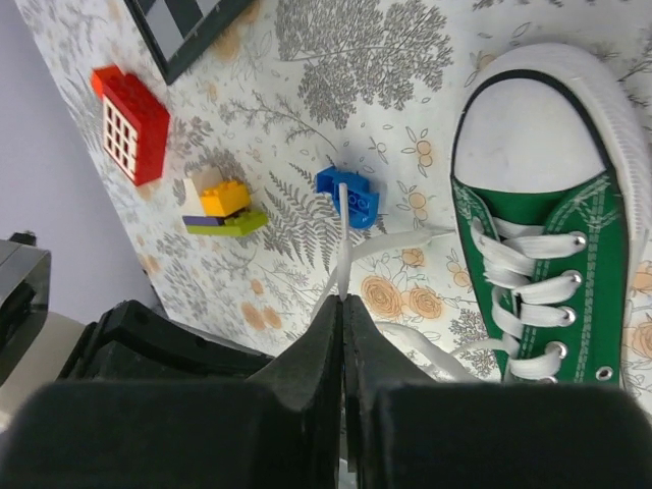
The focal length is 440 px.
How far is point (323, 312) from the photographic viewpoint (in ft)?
0.405

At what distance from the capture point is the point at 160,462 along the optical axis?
0.031 metres

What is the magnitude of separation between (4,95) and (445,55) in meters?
0.661

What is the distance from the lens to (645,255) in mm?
210

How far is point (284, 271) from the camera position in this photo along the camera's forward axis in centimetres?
43.2

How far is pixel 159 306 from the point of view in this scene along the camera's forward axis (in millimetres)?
801

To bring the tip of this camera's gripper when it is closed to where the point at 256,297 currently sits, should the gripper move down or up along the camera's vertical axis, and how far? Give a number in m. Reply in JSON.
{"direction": "down", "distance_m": 0.040}

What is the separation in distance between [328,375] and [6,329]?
146mm

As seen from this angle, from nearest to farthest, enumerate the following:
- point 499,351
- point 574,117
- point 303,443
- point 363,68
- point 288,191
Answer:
point 303,443 → point 574,117 → point 499,351 → point 363,68 → point 288,191

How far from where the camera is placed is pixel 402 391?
33 mm

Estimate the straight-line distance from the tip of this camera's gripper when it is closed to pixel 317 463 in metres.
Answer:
0.092

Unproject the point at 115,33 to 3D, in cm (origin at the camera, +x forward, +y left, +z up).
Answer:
(44.0, 20.5, 20.7)

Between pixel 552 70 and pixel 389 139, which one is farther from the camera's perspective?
pixel 389 139

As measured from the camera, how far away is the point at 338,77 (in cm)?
28.7

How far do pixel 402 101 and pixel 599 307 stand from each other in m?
0.155

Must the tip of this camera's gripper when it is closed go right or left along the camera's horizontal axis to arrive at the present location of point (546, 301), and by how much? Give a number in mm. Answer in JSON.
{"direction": "right", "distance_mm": 91}

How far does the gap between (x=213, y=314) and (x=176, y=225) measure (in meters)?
0.130

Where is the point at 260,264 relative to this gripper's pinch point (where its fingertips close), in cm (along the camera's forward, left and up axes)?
(30.7, 7.3, 0.0)

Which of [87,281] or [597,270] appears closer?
[597,270]

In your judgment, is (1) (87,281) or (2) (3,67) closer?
(2) (3,67)

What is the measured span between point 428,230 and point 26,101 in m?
0.648

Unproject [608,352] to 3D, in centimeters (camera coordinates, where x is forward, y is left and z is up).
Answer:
(20.4, -13.7, -5.2)

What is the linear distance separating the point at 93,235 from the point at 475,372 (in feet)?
2.122

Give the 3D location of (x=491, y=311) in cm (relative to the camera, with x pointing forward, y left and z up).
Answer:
(21.9, -8.4, -3.4)

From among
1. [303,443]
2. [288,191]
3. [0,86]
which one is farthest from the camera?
[0,86]

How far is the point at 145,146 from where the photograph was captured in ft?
1.484

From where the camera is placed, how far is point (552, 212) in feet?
0.597
